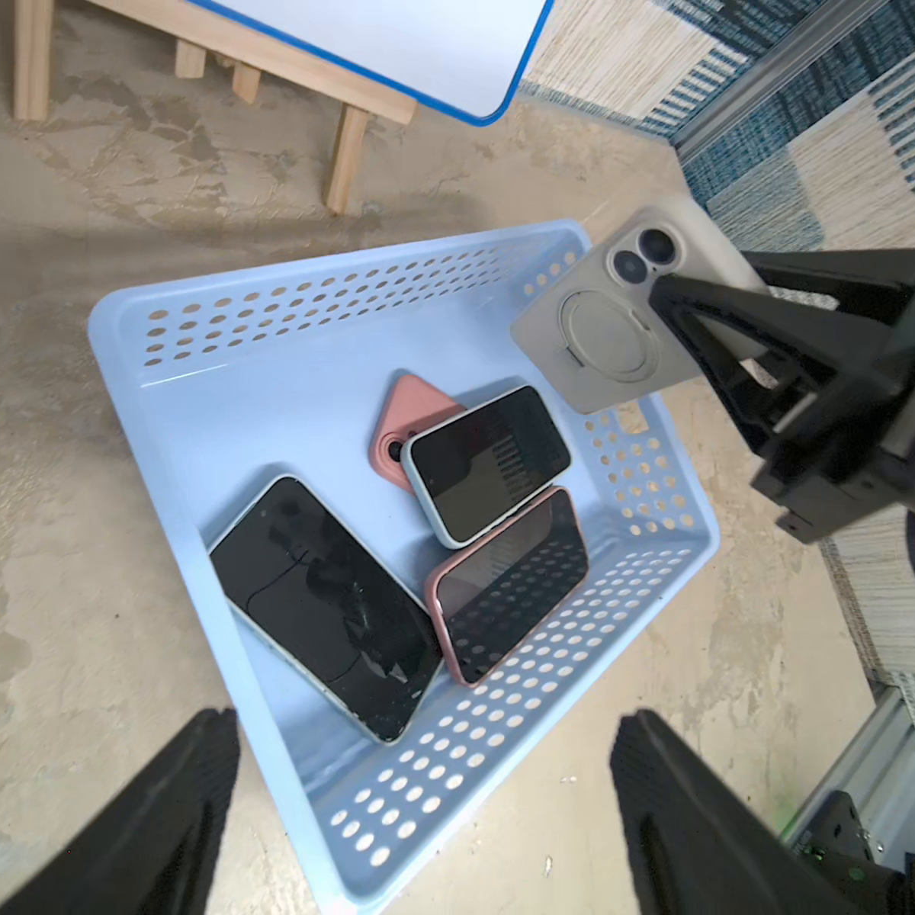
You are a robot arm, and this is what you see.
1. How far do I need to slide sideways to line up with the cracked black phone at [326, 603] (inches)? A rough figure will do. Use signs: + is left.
2
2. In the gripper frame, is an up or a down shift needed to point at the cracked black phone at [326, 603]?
down
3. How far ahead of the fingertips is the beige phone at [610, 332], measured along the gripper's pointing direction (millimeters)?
197
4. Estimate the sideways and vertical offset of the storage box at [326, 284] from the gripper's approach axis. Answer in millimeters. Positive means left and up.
58, 35
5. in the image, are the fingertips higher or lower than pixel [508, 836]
higher
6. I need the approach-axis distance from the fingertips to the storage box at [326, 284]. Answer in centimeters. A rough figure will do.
22
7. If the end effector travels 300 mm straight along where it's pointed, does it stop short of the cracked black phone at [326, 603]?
no
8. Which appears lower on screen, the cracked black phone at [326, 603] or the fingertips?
the fingertips
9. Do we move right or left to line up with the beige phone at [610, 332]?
right
